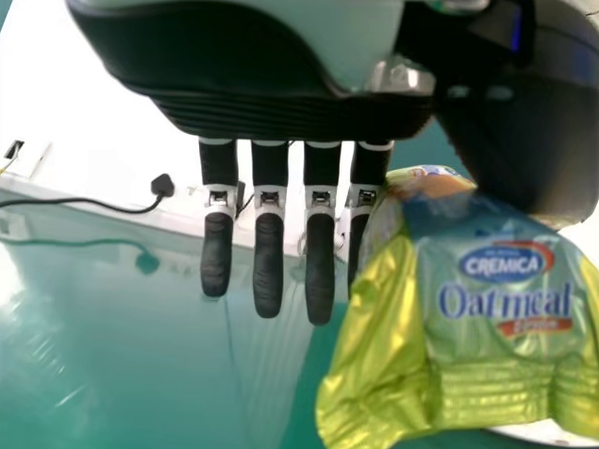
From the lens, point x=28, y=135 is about 52.1 cm away.
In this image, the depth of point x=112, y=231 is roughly 43.9 cm.
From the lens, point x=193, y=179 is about 57.4 cm away.
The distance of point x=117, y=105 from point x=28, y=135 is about 16.7 cm.
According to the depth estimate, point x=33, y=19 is 51.3 cm from the camera.
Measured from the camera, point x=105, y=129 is 56.3 cm away.
